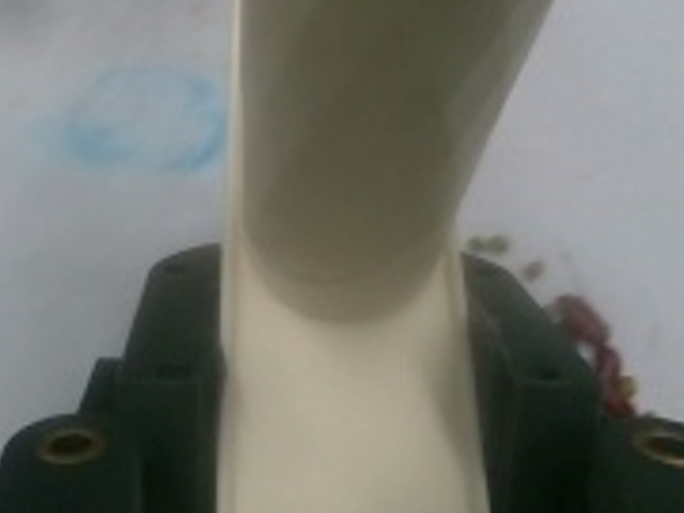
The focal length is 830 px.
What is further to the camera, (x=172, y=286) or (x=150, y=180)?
(x=150, y=180)

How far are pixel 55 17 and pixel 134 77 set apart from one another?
40 millimetres

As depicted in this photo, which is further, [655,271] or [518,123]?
[518,123]

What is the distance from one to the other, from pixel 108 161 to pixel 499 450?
0.604 ft

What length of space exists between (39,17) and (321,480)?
0.780ft

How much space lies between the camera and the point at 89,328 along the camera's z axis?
0.208 m

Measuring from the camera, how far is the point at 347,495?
81 millimetres

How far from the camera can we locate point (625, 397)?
0.710 feet

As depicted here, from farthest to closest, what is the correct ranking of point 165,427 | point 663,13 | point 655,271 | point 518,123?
point 663,13 > point 518,123 > point 655,271 > point 165,427

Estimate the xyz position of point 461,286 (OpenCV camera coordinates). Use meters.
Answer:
(0.014, 0.004, 0.097)

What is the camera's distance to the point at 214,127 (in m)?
0.252

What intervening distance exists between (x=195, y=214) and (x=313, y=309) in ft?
0.476

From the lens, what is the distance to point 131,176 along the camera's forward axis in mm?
238

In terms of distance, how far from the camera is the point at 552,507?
82 mm

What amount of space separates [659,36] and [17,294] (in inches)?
9.11

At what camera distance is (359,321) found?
0.093 metres

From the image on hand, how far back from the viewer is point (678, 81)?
290 mm

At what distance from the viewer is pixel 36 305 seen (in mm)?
210

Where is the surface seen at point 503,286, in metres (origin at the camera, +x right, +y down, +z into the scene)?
(0.019, 0.004, 0.100)

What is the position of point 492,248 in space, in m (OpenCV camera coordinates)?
(0.042, -0.002, 0.239)

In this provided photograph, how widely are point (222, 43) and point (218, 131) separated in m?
0.039

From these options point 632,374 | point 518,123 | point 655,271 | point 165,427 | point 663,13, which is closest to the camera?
point 165,427

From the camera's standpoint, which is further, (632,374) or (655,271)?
(655,271)
